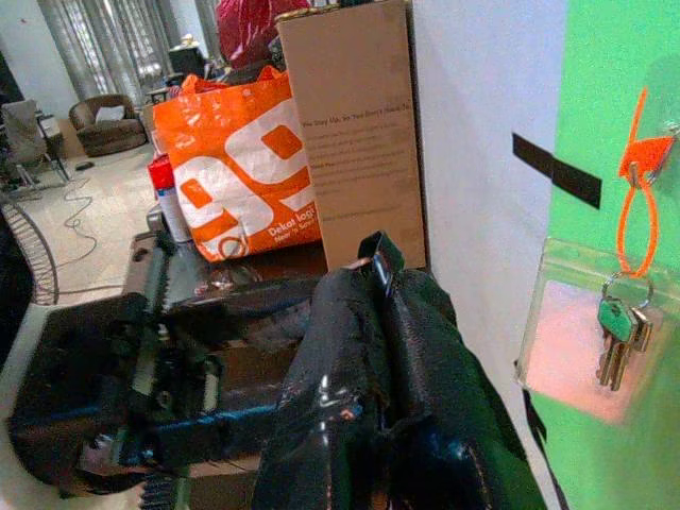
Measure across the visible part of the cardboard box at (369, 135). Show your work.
Real span ≈ 15.3 cm
Endpoints: (305, 141), (414, 132)
Span in pixels = √((414 - 305)² + (141 - 132)²) = 109 px
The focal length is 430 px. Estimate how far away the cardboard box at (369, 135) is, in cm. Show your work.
Distance from the camera = focal length × real span / span in pixels = 430 × 15.3 / 109 = 60.4 cm
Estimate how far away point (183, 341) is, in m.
0.139
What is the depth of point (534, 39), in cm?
26.7
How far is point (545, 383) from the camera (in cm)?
24.0
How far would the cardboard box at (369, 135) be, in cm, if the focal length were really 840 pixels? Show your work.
Distance from the camera = focal length × real span / span in pixels = 840 × 15.3 / 109 = 117.9 cm
